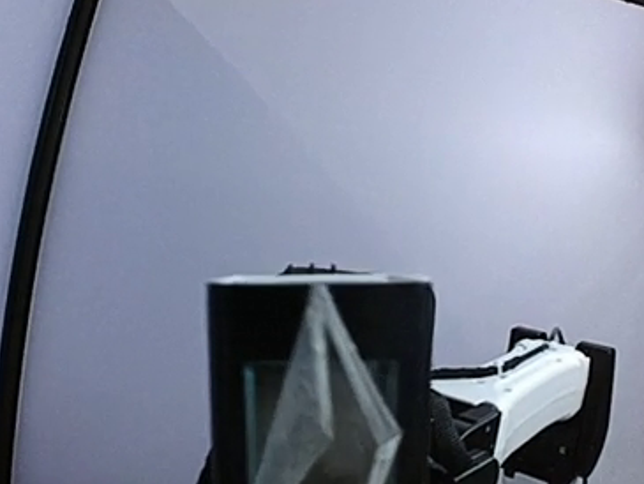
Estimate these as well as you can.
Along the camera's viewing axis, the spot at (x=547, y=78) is 78 centimeters out.
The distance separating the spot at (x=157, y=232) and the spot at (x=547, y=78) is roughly 60 centimeters.
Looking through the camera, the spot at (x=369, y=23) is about 82 centimeters away.
